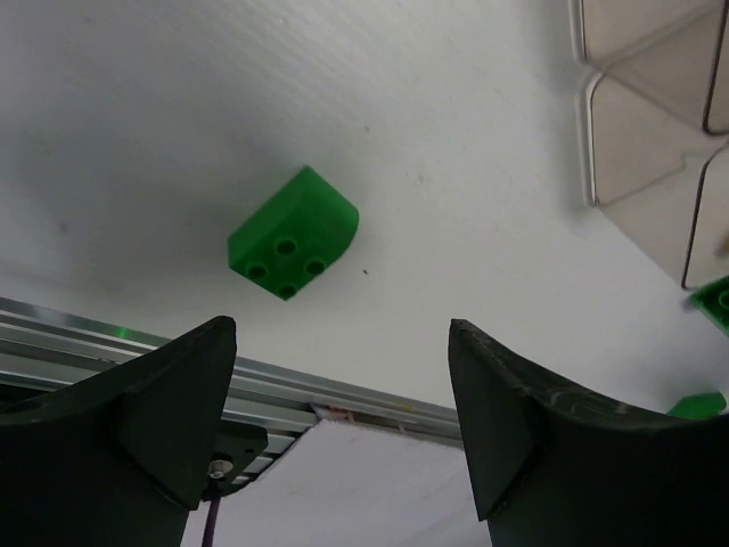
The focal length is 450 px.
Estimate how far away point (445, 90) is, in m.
0.166
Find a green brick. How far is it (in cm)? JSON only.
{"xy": [294, 234], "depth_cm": 16.9}
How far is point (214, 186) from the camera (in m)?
0.171
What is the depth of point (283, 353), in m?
0.248
